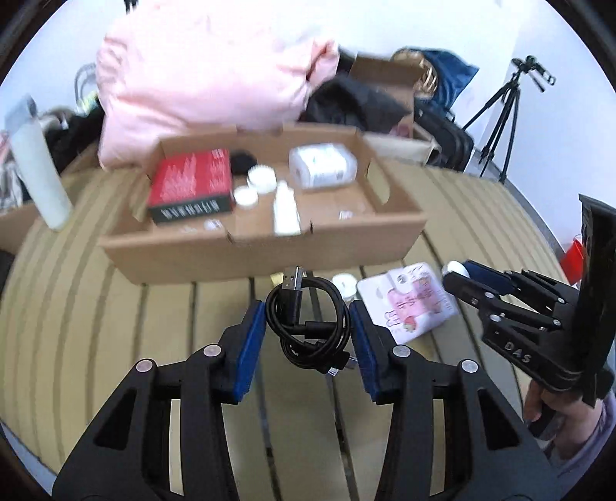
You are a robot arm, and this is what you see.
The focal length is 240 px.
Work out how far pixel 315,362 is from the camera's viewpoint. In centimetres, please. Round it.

11

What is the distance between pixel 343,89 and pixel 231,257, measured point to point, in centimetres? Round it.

38

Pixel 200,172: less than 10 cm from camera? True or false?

False

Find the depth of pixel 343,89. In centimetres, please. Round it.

38

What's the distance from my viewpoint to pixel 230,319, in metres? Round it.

0.20

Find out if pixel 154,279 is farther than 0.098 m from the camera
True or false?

True

